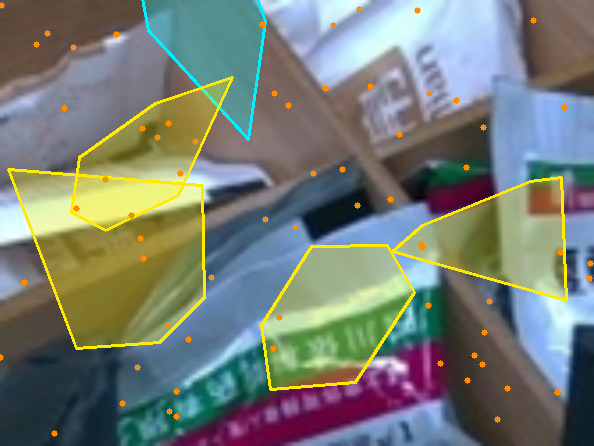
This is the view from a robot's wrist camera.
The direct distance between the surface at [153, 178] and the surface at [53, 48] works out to 4.0 cm.
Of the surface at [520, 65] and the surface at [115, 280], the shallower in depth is the surface at [115, 280].
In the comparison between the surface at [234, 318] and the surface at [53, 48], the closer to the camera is the surface at [234, 318].
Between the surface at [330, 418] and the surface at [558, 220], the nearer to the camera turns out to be the surface at [330, 418].
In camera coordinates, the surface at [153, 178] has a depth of 15.0 cm.
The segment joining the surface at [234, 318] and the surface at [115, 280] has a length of 1.5 cm.
